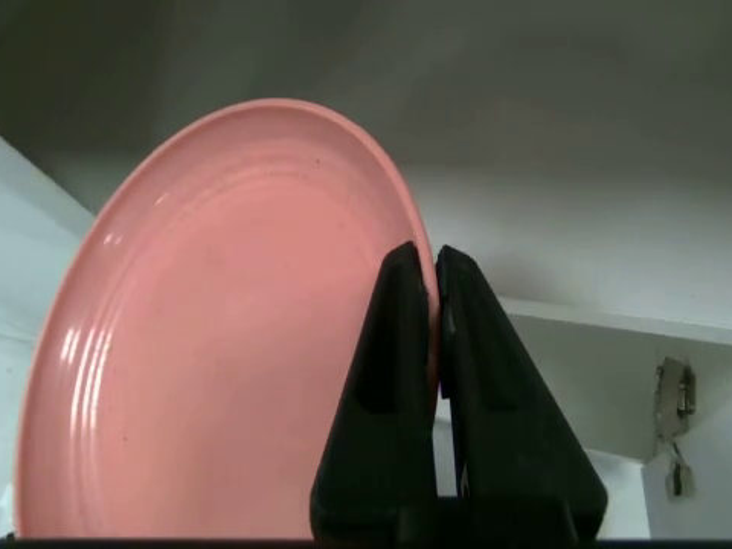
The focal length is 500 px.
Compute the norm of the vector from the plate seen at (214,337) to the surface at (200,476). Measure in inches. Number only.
1.7
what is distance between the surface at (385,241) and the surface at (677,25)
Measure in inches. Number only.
11.7
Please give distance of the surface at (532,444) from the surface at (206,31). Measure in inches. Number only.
18.6
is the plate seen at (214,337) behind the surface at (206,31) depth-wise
no
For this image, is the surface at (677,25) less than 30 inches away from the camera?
yes
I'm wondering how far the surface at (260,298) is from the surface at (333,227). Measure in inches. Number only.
1.4
